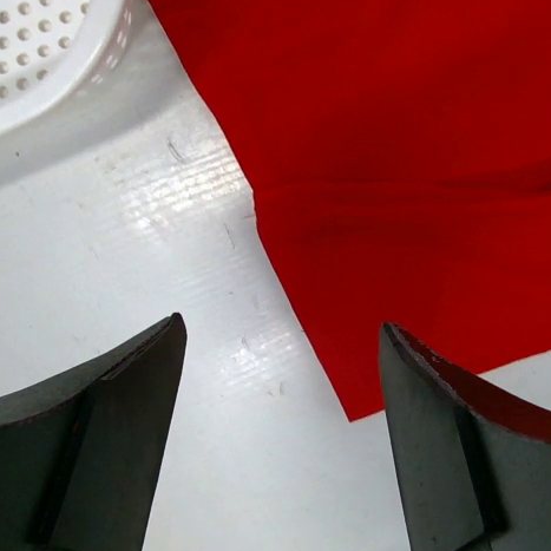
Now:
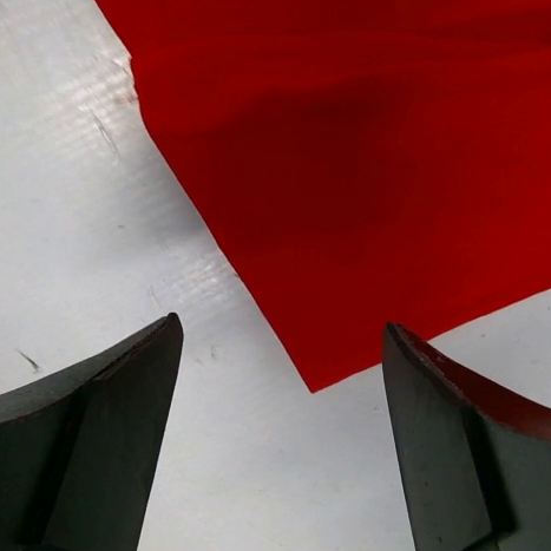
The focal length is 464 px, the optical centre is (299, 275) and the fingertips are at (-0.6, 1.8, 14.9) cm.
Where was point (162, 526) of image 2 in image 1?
[223, 536]
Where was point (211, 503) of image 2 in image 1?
[265, 517]
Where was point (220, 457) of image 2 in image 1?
[276, 475]
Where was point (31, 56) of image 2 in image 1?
[194, 187]
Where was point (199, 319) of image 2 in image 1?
[275, 361]
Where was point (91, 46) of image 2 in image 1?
[229, 183]
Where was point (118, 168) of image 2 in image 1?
[234, 254]
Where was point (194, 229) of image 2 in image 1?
[278, 297]
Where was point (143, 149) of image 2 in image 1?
[252, 245]
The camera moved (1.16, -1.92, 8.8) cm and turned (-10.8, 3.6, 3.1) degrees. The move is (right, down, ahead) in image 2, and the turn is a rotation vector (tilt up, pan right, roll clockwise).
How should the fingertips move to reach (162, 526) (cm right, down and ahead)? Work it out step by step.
Same point in image 1: (223, 536)
Lens distortion: small
With the camera's turn undone = (223, 536) rotated by (10.8, -3.6, -3.1) degrees = (211, 437)
Parallax in y = 437 − 526 = -89 px
Pixels from centre = 437 − 275 = 162 px
Depth = (focal length × move down − pixels from centre × move ahead) / parallax = (464 × (-1.92) − 162 × 8.8) / (-89) = (-890.88 − 1425.6) / (-89) = -2316.48 / (-89) = 26.0 cm
Right of the camera ≈ -7.8 cm
Down from the camera ≈ 14.2 cm
Offset = (right, down, depth) − fingertips = (-7.8, 14.2, 26.0) − (-0.6, 1.8, 14.9) = (-7.2, 12.4, 11.1) cm
Between the fingers? no
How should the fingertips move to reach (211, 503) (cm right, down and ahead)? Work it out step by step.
Same point in image 1: (265, 517)
Lens distortion: small
With the camera's turn undone = (265, 517) rotated by (10.8, -3.6, -3.1) degrees = (249, 418)
Parallax in y = 418 − 503 = -85 px
Pixels from centre = 418 − 275 = 143 px
Depth = (focal length × move down − pixels from centre × move ahead) / parallax = (464 × (-1.92) − 143 × 8.8) / (-85) = (-890.88 − 1258.4) / (-85) = -2149.28 / (-85) = 25.3 cm
Right of the camera ≈ -4.8 cm
Down from the camera ≈ 12.6 cm
Offset = (right, down, depth) − fingertips = (-4.8, 12.6, 25.3) − (-0.6, 1.8, 14.9) = (-4.2, 10.8, 10.4) cm
Between the fingers? no
